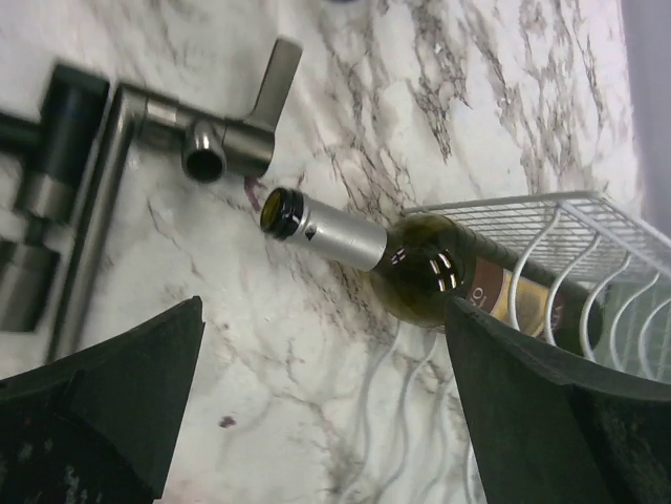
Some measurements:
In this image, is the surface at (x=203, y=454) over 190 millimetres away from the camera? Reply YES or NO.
YES
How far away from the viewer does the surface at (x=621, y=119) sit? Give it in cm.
Maybe 48.9 centimetres.
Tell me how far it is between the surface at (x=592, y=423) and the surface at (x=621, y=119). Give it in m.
The distance is about 0.556 metres.
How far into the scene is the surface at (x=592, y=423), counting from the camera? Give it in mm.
About 61 millimetres from the camera.
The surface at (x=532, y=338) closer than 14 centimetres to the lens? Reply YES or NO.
YES
